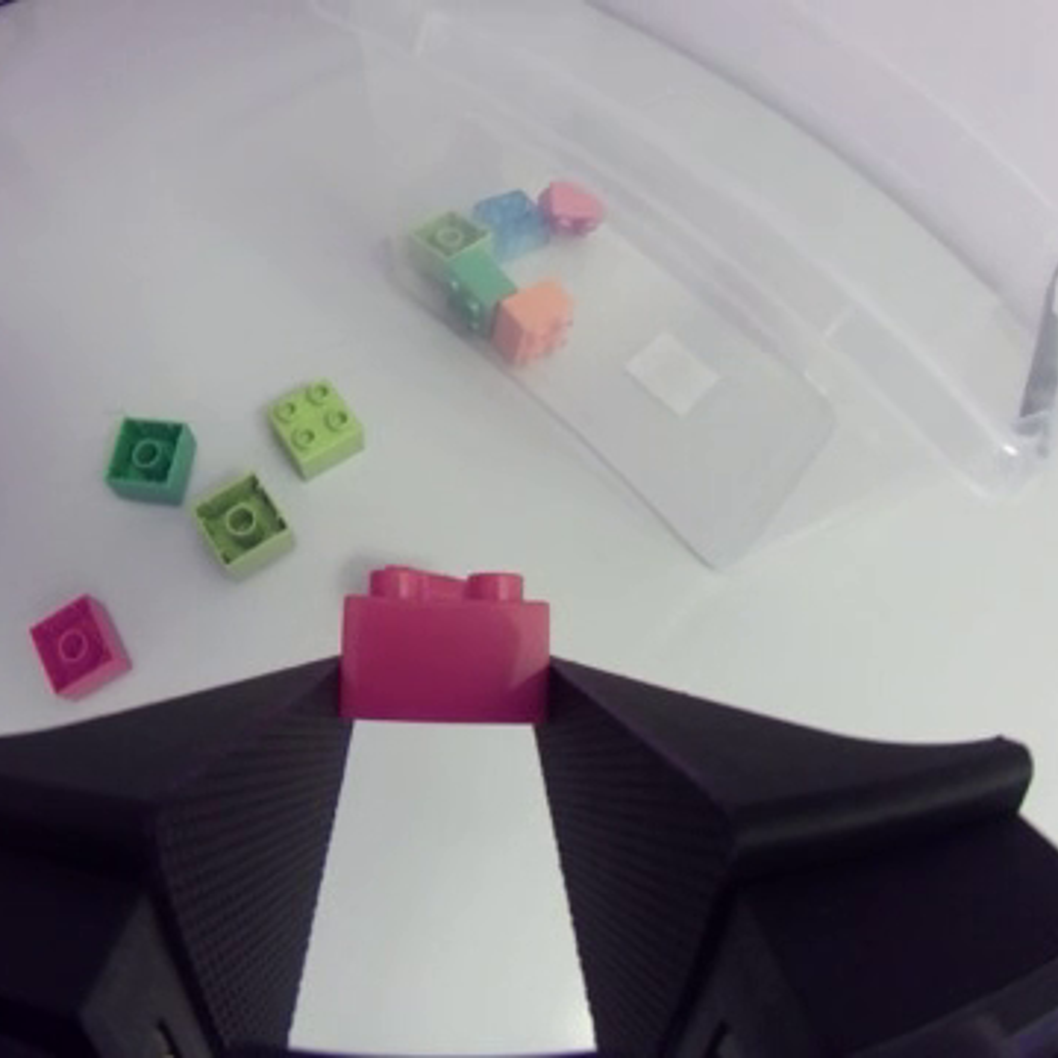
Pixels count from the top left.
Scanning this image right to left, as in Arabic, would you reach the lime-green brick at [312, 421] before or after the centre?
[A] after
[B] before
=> A
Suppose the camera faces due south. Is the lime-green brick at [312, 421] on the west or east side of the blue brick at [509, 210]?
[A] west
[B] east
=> B
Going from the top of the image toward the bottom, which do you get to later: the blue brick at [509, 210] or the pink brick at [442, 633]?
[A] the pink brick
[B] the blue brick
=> A
